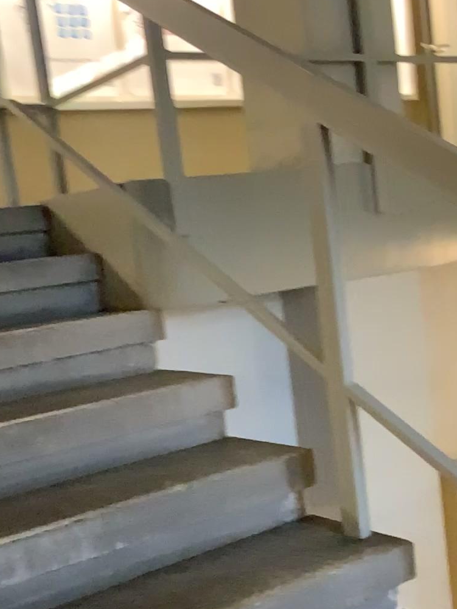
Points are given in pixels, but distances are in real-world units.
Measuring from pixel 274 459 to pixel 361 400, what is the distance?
17.6 inches

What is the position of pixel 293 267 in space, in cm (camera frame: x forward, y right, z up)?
(297, 20, 11)

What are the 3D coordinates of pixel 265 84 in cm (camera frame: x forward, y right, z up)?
(205, 8, 45)

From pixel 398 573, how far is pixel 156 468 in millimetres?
590

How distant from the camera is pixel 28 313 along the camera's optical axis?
106 inches

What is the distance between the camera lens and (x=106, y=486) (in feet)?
6.79

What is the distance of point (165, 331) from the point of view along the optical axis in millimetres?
3048

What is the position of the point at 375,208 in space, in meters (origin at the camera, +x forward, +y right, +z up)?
(3.32, 0.50, 0.33)

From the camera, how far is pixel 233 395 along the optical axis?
3327mm

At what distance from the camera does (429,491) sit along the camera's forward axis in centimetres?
317

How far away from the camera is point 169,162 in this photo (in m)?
2.60

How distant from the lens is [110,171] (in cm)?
331

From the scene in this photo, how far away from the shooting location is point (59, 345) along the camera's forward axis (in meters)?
2.41

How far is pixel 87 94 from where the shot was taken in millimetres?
3259
